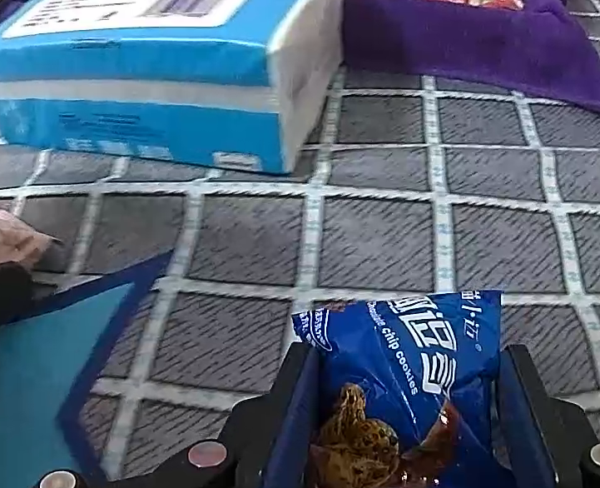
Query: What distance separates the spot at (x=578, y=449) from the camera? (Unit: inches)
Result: I'd say 2.8 in.
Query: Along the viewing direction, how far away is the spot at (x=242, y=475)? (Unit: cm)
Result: Looks like 7.5 cm.
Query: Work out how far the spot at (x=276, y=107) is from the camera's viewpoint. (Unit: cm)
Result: I'd estimate 16.7 cm.
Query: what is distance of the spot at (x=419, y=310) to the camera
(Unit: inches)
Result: About 4.5 in.
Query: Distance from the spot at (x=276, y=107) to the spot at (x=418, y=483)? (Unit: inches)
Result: It's about 4.8 in.
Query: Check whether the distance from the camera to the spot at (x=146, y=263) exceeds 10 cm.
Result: Yes
